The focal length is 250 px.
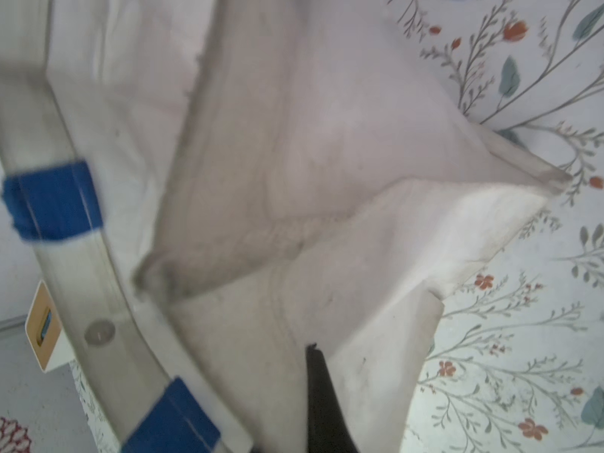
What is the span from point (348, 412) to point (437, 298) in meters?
0.139

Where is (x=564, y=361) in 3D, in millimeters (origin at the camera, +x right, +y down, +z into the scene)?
(223, 107, 214)

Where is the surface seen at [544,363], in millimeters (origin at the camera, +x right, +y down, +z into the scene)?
(212, 112, 220)

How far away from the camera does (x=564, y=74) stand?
0.199m

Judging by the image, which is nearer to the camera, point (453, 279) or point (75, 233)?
point (75, 233)

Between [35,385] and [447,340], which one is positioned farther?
[35,385]

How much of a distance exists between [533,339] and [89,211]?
352 mm

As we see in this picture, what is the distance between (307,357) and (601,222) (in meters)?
0.260

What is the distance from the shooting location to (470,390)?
0.812 ft

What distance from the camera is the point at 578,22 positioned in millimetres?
193

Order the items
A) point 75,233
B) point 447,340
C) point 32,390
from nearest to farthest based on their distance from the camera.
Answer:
point 75,233 < point 447,340 < point 32,390

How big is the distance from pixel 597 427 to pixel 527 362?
0.061 metres

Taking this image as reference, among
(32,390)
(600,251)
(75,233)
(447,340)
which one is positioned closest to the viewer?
(75,233)

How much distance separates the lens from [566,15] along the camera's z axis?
19.5 centimetres

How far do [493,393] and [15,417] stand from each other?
0.936 metres

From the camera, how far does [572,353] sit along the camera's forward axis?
0.693ft

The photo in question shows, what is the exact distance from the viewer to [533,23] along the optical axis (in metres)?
0.205

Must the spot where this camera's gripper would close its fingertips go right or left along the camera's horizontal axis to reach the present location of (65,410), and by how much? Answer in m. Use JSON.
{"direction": "left", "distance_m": 0.593}

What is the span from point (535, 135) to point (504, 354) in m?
0.183

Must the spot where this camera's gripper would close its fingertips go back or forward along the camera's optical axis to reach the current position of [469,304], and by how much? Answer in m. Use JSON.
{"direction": "forward", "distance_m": 0.145}

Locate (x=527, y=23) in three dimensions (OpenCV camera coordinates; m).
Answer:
(0.188, -0.157, 0.206)

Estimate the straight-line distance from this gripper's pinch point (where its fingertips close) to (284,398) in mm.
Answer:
26

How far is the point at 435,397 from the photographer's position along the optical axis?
262mm

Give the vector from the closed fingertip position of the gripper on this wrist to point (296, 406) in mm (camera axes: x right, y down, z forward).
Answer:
(-3, -4, -27)

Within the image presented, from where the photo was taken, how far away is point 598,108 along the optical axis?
192mm

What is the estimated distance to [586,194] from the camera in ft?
0.652

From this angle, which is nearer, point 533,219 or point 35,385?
point 533,219
